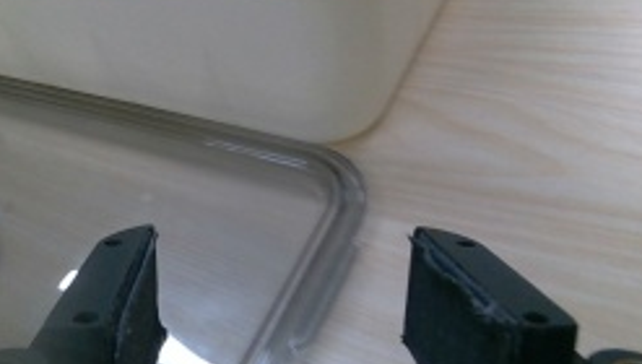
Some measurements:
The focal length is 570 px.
- Judge whether the surface at (61, 282) lies more than 50 centimetres away from the camera.
- no
- What's the length of the vector from the surface at (619, 157) to the surface at (463, 89)? Roughly is fine.
- 6 centimetres
- The surface at (305, 336) and the surface at (617, 271): distance? Roughly is fine.
- 10 centimetres
- How far away from the viewer does the surface at (617, 271) sit? Roughly is fine.
- 18 centimetres
- What's farther from the viewpoint: the surface at (463, 89) or the surface at (619, 157)?
- the surface at (463, 89)
